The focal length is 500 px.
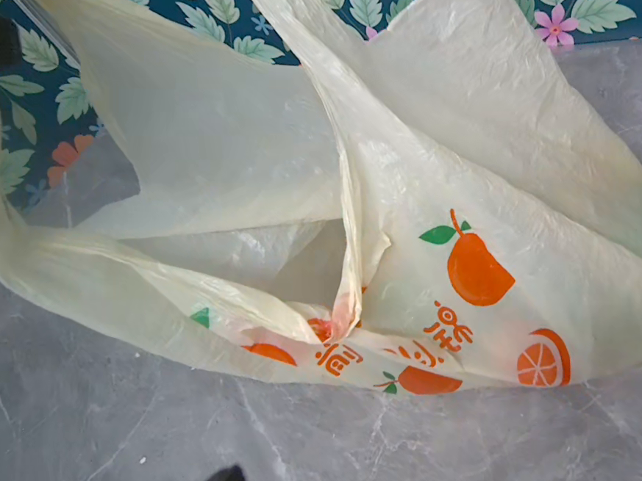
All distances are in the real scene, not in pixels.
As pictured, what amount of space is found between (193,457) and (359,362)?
23.5 cm

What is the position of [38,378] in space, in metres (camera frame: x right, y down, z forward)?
(-0.252, 0.121, 0.604)

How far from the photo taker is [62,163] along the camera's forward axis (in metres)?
0.93

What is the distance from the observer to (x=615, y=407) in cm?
31.1

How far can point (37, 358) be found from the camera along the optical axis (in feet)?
2.04

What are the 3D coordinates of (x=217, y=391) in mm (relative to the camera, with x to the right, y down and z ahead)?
(-79, 121, 490)

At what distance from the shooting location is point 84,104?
0.95m

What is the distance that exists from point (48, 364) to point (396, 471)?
38.9 centimetres

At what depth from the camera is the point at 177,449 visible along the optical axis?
0.48m

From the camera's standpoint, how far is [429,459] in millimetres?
362

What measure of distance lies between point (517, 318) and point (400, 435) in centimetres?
17.2

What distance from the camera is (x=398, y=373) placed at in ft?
0.96

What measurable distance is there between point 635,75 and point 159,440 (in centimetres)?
56.9

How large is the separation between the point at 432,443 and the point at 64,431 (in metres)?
0.34

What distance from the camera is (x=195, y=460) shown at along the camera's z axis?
45.9cm

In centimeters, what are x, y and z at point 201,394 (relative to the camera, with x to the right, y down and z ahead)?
(-9.3, 12.4, 49.7)

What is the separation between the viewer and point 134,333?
0.28m
